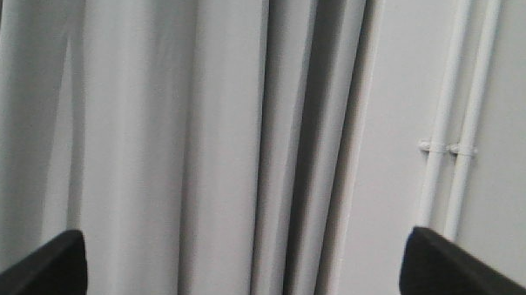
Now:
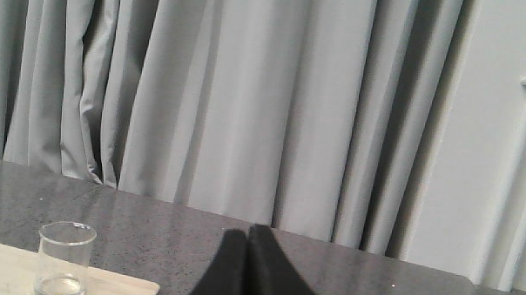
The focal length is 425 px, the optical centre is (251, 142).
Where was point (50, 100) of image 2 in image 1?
out of view
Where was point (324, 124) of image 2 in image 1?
[224, 211]
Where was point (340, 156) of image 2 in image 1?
[246, 244]
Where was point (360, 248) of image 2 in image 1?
out of view
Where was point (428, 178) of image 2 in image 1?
[341, 254]
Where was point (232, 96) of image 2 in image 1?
[110, 190]
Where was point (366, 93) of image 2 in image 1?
[265, 171]
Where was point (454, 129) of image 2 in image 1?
[360, 200]
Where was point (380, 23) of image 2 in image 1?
[271, 95]
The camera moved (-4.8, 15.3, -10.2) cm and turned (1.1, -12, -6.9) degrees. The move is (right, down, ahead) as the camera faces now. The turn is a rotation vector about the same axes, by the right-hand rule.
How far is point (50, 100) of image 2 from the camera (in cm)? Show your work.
Match in image 1: out of view, so can't triangulate
Depth by eye ≈ 78.9 cm
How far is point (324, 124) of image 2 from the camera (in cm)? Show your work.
Match in image 1: (224, 211)
Lens distortion: small
With the camera's turn undone = (224, 211) rotated by (-1.1, 12, 6.9) degrees = (305, 222)
Disparity in y = 222 - 124 = 98 px
Pixels from centre = 222 - 142 = 80 px
Depth = (focal length · move down - pixels from centre · move ahead) / disparity = (425 · 15.3 - 80 · (-10.2)) / 98 = (6502.5 - (-816)) / 98 = 7318.5 / 98 = 74.7 cm
